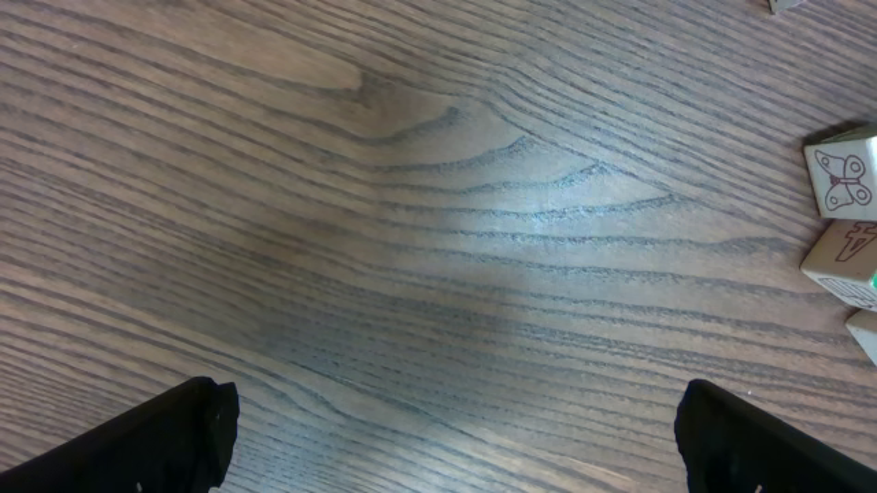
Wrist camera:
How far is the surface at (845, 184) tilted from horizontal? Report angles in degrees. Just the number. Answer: 89
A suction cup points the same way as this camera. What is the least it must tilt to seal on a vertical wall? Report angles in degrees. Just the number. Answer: 84
